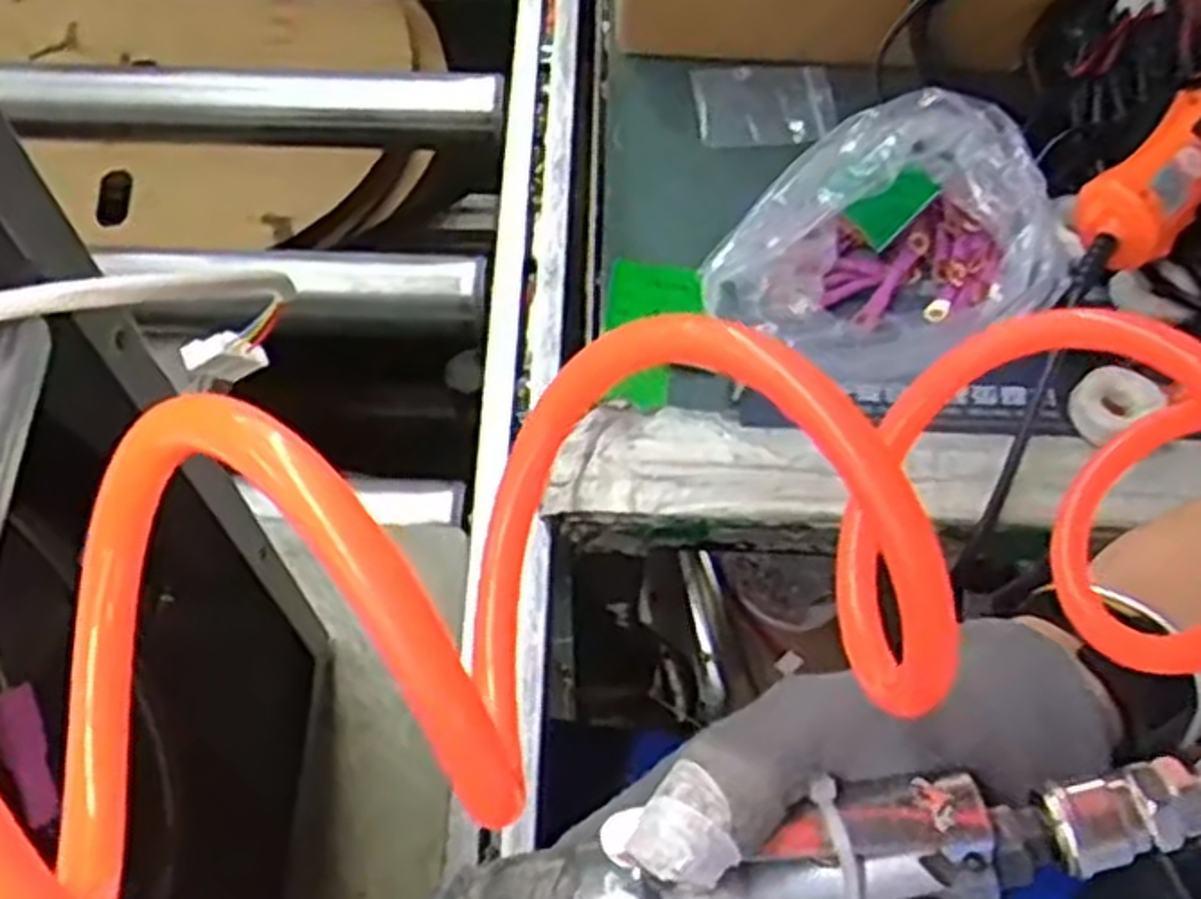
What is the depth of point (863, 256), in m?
0.508
